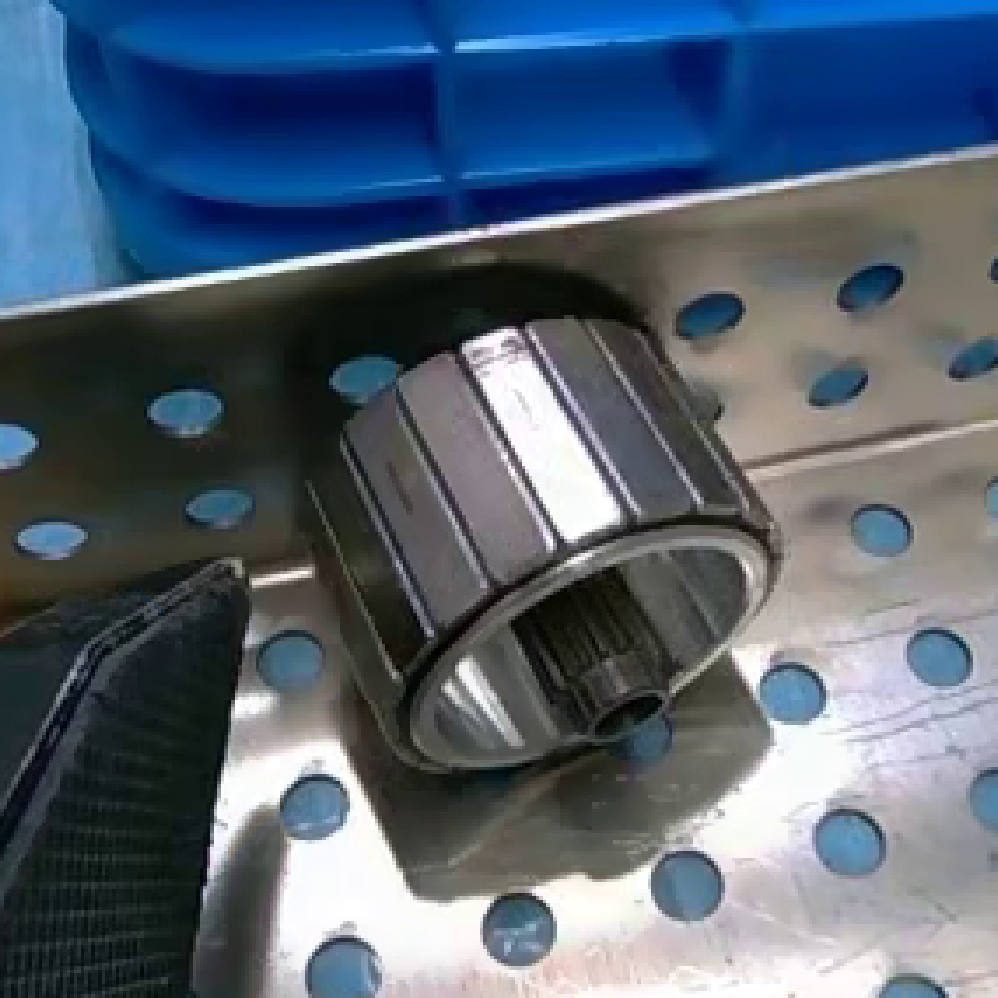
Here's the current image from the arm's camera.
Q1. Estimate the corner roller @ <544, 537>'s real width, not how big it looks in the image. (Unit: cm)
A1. 3 cm.

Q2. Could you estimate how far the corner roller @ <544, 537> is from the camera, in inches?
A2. 4 in.

